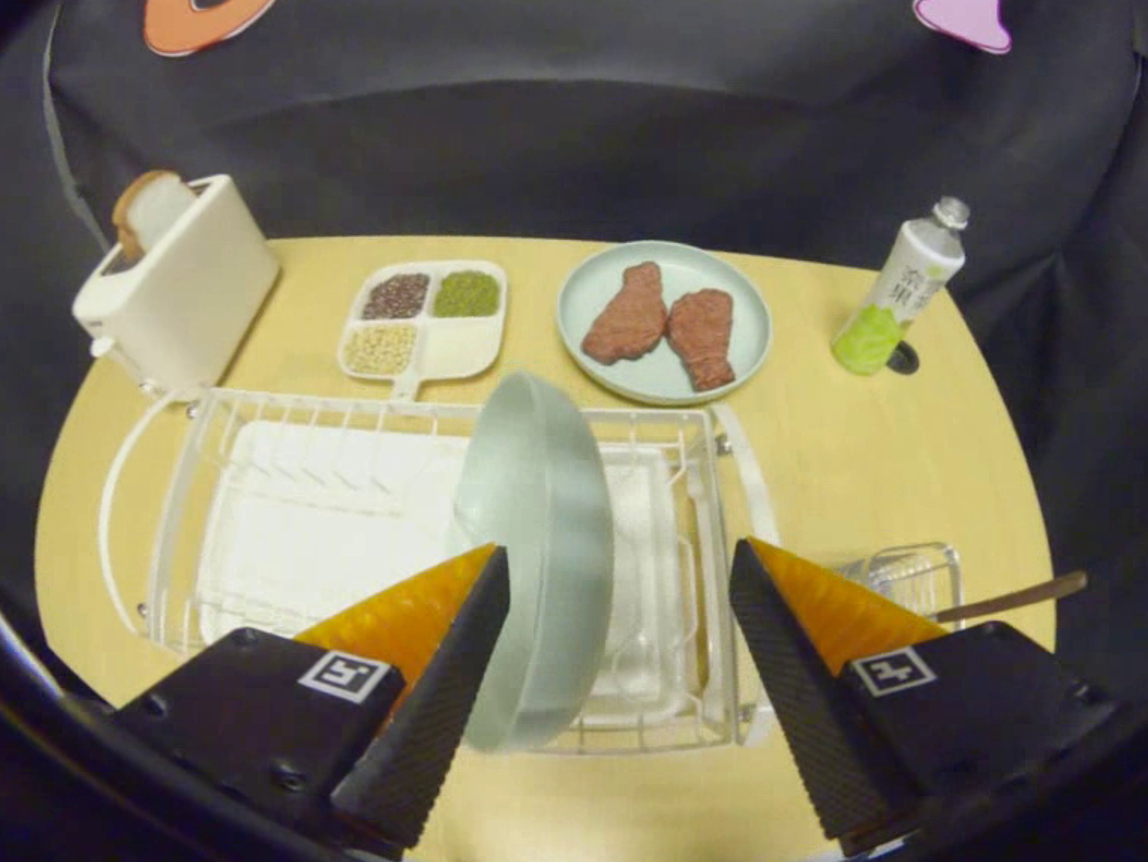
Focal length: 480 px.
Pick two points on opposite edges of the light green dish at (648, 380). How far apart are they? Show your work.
True size ≈ 20.8 cm
Opposite edges: (558, 323), (771, 323)
Size in the image = 771 - 558 = 213 px
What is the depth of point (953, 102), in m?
0.42
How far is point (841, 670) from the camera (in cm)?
6.8
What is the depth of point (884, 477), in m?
0.37
